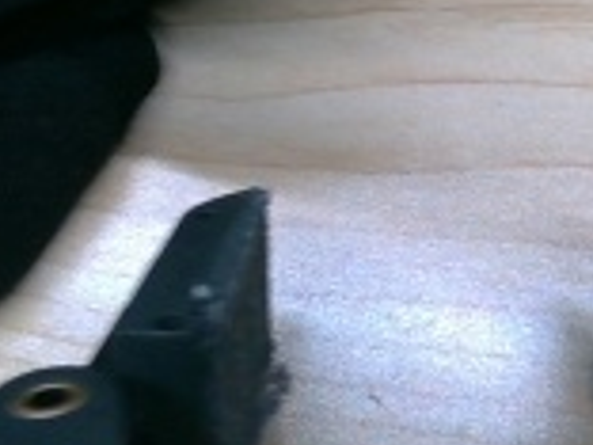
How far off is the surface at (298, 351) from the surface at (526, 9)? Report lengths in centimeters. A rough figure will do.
7 centimeters
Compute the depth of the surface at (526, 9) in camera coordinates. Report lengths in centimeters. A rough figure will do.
14 centimeters
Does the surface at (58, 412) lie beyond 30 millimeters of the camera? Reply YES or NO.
YES
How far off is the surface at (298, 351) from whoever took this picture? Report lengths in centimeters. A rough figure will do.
11 centimeters
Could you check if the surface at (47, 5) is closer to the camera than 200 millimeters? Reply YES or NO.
YES
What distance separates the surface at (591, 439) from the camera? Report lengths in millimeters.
98 millimeters
